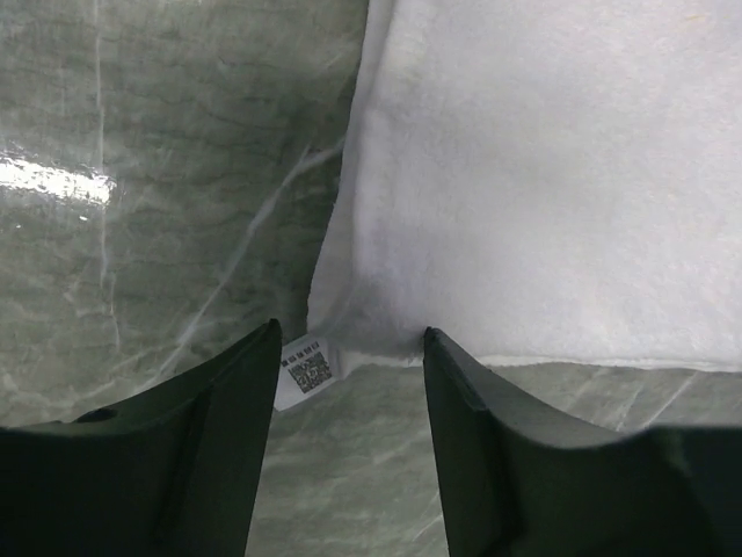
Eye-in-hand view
To center on the white towel located at (539,205), the arm must translate right.
The distance from the camera to the white towel located at (539,205) comes out to 17.0cm.
